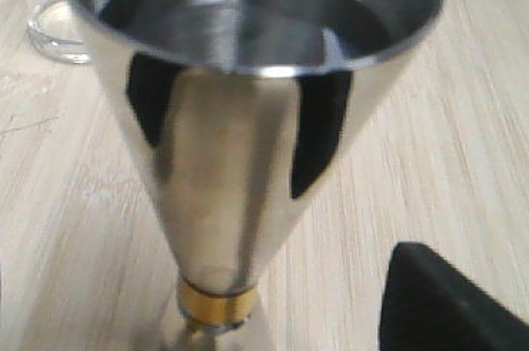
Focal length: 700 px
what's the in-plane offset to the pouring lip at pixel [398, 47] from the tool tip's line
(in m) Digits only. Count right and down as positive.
0.023, -0.047
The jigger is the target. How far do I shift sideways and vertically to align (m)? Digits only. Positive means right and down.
0.008, -0.044
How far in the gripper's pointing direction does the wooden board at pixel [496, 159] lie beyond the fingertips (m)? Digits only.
0.112
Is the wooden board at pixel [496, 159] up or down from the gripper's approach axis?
down
